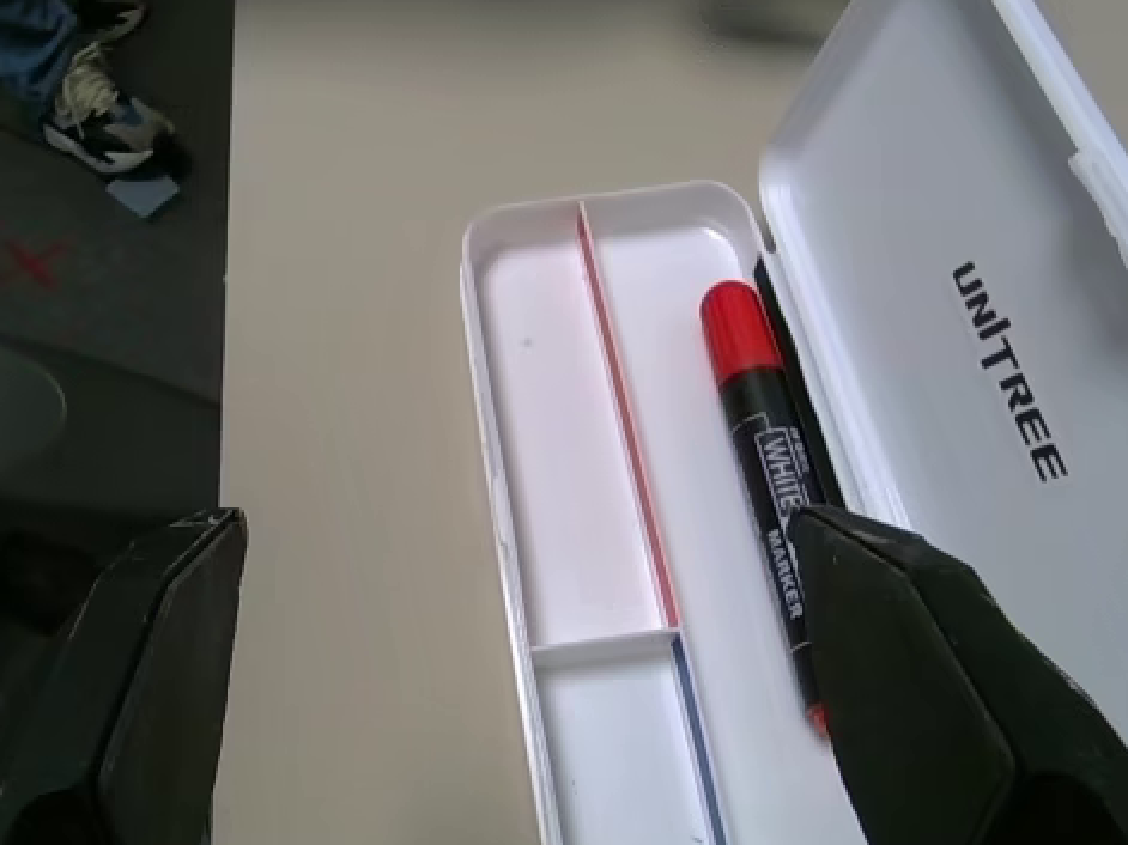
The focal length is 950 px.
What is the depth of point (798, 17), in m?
0.322
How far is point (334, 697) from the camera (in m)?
0.229
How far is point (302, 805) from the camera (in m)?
0.218
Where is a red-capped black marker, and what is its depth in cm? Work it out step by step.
Location: (781, 482)
Opposite edges: (754, 514), (822, 496)
Span in the image = √((822 - 754)² + (514 - 496)²) = 70 px
True span ≈ 1.6 cm
Depth = focal length · true span / span in the image = 950 · 1.6 / 70 = 21.7 cm
